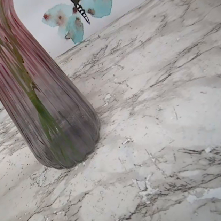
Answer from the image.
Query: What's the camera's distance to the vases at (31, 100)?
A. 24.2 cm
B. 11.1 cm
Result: A.
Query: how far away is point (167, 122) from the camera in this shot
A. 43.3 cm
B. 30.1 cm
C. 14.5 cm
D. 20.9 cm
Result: B.
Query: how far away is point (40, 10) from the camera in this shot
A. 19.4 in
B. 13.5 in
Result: A.
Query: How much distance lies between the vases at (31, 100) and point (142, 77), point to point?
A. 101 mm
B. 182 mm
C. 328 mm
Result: B.
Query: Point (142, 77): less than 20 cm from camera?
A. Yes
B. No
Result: B.
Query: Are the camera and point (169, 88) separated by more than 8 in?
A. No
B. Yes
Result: B.
